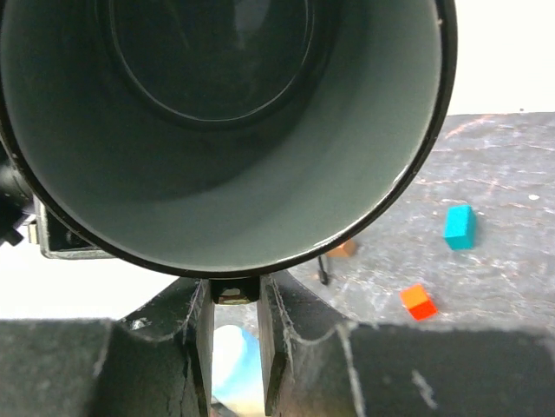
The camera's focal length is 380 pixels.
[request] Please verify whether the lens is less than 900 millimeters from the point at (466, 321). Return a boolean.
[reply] true
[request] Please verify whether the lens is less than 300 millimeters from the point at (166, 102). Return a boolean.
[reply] true
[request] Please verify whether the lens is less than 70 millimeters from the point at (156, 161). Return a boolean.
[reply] false
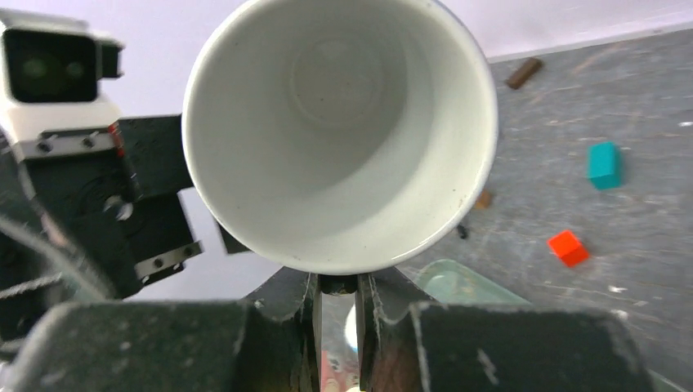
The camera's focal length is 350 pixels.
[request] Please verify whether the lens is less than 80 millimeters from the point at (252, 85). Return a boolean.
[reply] false
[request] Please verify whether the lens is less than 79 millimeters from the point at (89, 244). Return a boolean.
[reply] false
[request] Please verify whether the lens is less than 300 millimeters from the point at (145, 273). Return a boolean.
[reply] true
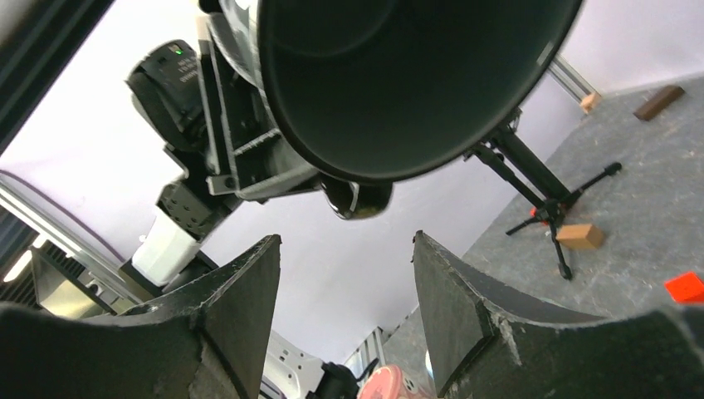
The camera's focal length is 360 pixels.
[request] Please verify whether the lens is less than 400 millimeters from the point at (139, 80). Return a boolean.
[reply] true
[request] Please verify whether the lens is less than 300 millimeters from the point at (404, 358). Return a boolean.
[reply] false
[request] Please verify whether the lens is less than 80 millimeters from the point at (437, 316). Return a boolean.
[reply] false
